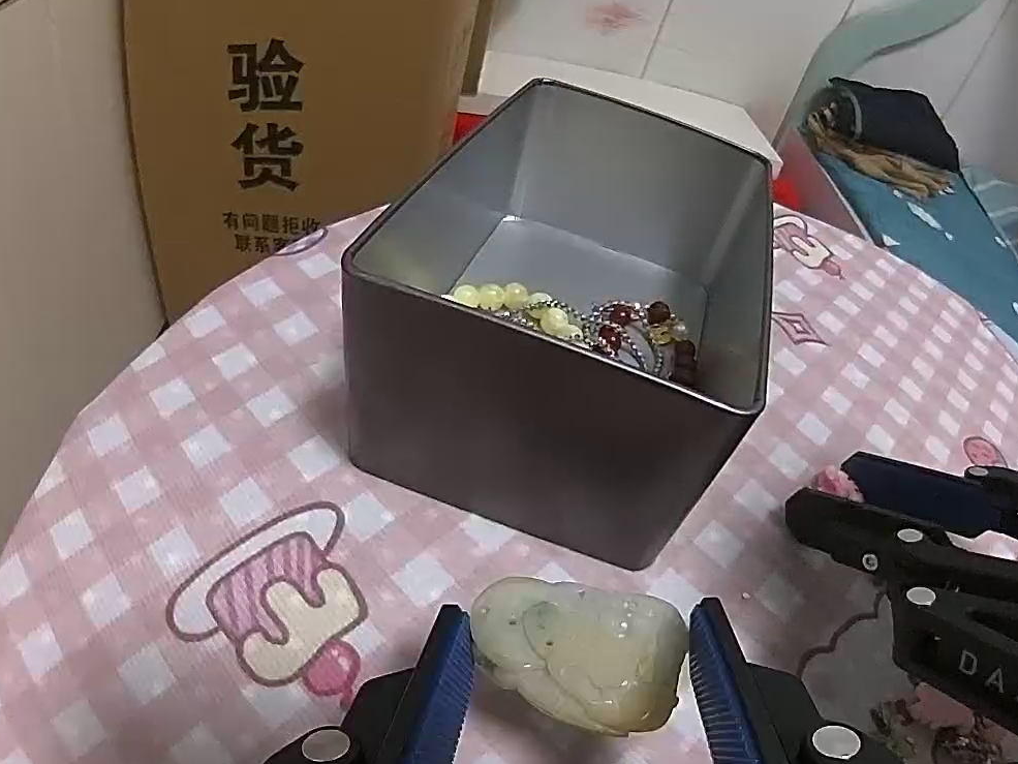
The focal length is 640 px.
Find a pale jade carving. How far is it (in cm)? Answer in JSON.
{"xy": [581, 660], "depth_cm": 11.9}
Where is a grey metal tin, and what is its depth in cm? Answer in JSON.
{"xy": [563, 444], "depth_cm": 14.3}
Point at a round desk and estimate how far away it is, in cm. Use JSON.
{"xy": [99, 506], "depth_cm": 14.2}
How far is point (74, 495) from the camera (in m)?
0.142
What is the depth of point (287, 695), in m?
0.132
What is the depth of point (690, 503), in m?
0.152
